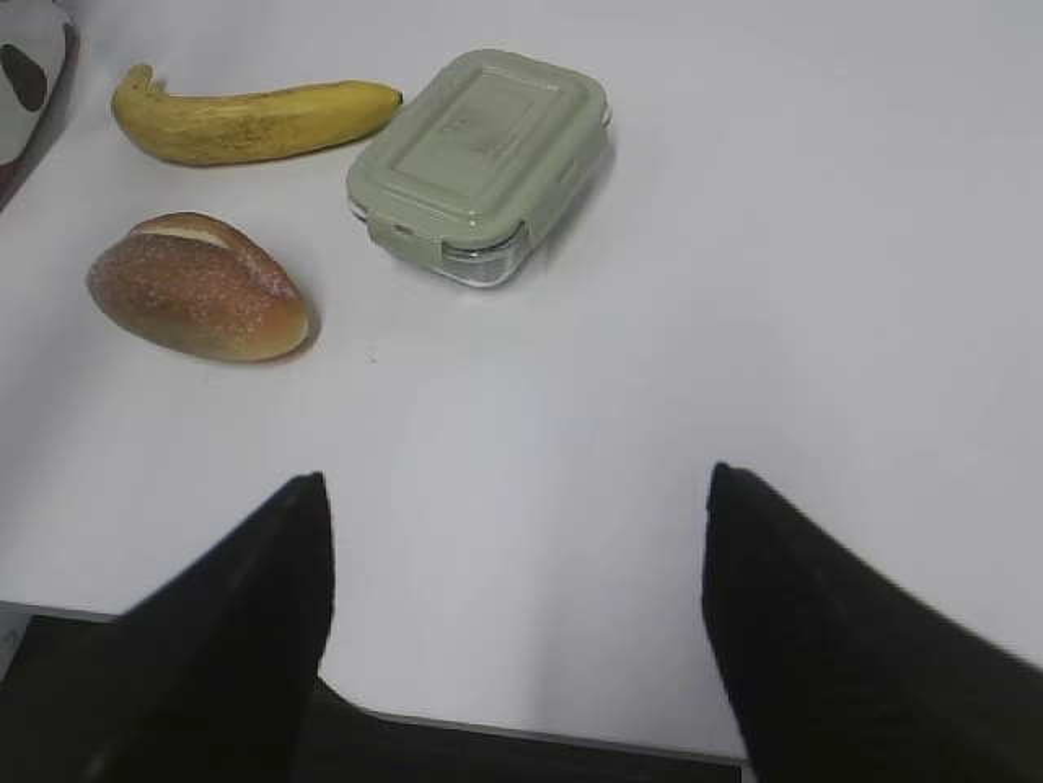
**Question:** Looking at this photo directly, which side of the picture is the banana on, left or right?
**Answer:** left

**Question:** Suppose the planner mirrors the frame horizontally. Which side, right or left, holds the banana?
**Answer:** right

